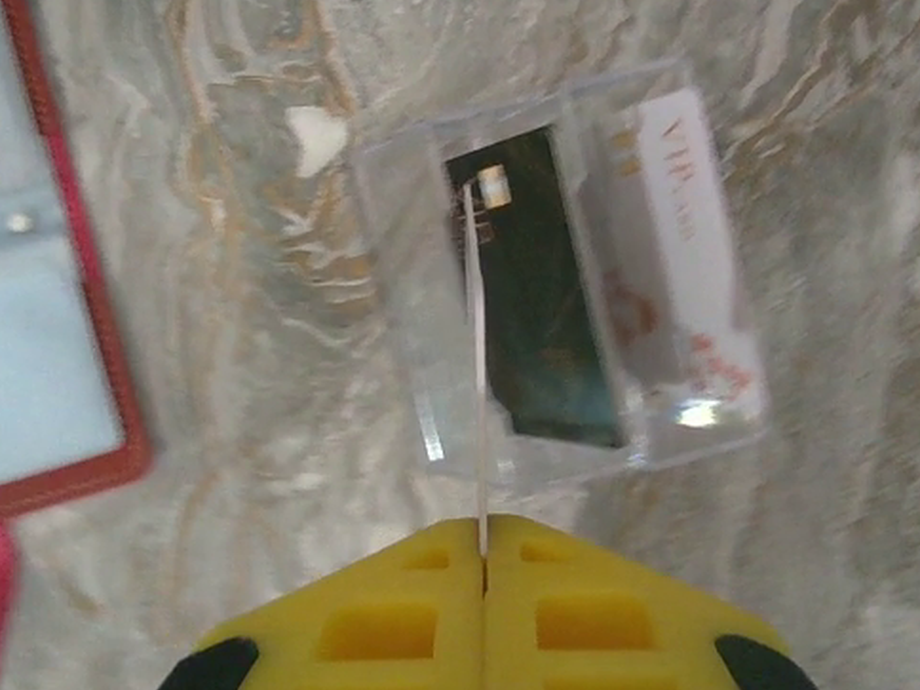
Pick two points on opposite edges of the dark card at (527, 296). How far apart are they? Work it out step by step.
Physical size ≈ 8.5 cm
Endpoints: (492, 146), (562, 440)
Apparent size = √((562 - 492)² + (440 - 146)²) = 302 px
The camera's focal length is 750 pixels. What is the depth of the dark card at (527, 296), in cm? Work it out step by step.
Depth = focal length × physical size / apparent size = 750 × 8.5 / 302 = 21.1 cm
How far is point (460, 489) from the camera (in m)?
0.24
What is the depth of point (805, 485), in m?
0.27
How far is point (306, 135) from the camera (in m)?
0.23
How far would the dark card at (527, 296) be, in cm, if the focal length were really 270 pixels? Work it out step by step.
Depth = focal length × physical size / apparent size = 270 × 8.5 / 302 = 7.6 cm
